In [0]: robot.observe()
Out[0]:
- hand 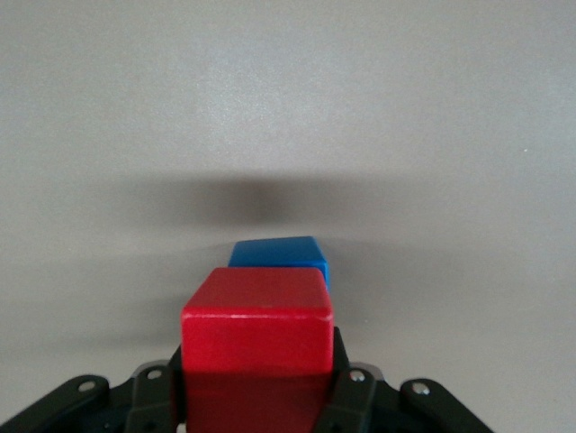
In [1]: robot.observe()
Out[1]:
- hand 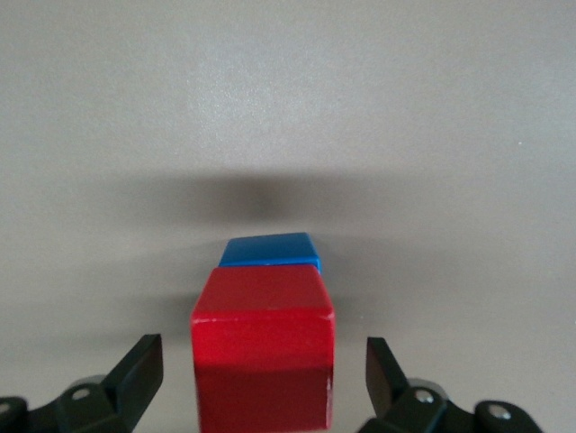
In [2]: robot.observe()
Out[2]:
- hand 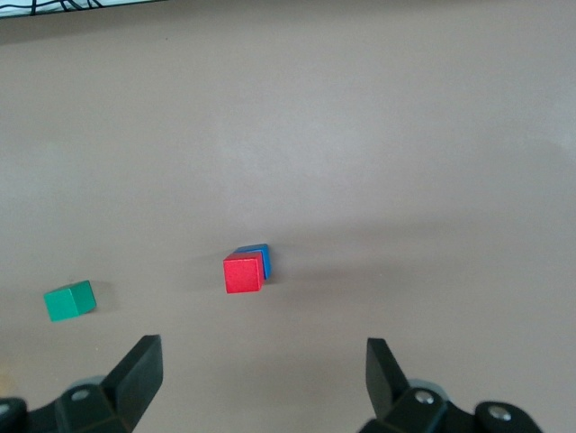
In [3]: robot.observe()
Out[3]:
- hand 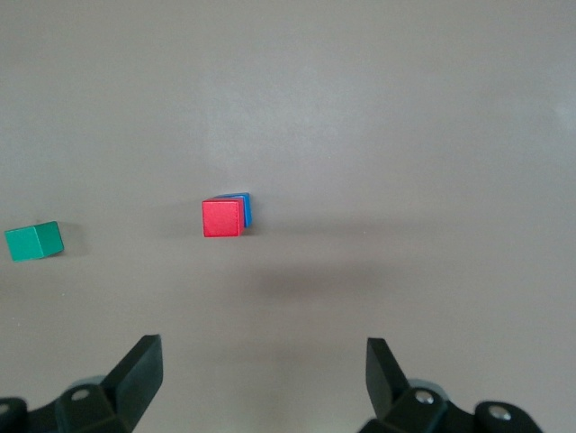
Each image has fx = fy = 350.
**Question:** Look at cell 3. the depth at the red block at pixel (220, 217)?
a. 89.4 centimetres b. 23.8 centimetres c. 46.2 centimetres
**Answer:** c

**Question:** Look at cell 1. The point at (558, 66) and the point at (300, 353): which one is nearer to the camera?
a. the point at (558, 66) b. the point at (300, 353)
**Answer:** b

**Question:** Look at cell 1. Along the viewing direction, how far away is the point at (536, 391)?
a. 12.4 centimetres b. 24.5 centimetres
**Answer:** b

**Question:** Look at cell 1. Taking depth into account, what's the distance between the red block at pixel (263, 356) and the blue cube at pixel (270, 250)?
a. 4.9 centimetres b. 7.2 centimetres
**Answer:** b

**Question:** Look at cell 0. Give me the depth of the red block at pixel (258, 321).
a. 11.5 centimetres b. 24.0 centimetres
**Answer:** a

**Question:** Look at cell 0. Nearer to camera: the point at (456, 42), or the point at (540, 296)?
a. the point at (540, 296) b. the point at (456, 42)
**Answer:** b

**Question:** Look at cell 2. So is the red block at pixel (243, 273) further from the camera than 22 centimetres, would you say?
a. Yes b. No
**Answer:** a

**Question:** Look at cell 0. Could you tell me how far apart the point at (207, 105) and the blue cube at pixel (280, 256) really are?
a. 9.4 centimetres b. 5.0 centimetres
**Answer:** a

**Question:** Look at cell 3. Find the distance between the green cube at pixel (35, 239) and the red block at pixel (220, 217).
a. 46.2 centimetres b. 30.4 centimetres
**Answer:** b

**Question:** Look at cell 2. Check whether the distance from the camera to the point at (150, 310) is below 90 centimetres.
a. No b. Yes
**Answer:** b

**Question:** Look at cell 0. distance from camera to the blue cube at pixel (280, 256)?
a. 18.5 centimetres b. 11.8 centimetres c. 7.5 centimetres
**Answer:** a

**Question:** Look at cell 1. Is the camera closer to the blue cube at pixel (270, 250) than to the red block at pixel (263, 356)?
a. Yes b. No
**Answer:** b

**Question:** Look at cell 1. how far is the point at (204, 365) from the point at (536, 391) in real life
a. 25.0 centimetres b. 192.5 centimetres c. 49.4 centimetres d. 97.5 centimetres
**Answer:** a

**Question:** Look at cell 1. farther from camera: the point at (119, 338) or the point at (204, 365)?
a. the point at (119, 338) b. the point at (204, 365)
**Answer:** a

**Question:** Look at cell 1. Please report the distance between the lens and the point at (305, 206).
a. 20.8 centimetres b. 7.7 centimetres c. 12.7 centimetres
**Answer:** a

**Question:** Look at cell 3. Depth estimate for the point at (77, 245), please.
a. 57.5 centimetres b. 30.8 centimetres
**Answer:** a

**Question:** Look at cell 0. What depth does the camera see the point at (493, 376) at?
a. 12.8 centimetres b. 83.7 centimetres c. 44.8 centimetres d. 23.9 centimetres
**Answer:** d

